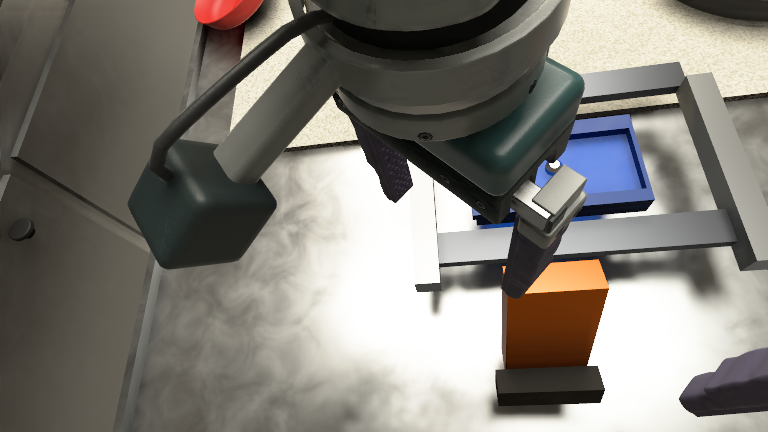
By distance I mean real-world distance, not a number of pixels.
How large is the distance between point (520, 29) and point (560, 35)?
2.486 ft

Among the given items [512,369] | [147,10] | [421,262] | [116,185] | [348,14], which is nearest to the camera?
[348,14]

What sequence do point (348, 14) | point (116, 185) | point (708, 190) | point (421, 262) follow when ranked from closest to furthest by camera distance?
point (348, 14)
point (421, 262)
point (708, 190)
point (116, 185)

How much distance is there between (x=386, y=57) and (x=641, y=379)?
580mm

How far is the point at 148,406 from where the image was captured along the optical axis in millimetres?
634

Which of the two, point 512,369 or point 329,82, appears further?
point 512,369

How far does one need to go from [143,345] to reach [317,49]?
0.68 metres

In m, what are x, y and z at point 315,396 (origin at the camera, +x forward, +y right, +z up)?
(0.602, -0.088, -0.233)

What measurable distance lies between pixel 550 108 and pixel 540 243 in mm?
52

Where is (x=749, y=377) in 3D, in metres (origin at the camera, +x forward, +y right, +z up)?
(0.167, 0.131, -0.058)

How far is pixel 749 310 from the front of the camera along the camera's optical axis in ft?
1.83

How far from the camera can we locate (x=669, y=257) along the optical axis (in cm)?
60.0

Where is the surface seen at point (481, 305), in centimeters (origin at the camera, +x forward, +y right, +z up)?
(61.5, 12.8, -11.8)

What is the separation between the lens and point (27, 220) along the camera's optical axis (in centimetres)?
107.5

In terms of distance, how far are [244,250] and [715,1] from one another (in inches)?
33.58

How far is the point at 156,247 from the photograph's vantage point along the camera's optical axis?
0.358 ft

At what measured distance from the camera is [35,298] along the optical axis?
114.0 cm

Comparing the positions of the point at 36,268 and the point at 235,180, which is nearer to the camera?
the point at 235,180

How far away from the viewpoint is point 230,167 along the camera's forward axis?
0.11 meters

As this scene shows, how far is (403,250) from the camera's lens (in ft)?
2.19

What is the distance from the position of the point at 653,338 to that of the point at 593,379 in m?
0.16

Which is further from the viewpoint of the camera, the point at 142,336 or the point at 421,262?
the point at 142,336

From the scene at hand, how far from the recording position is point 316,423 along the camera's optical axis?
58.8 cm
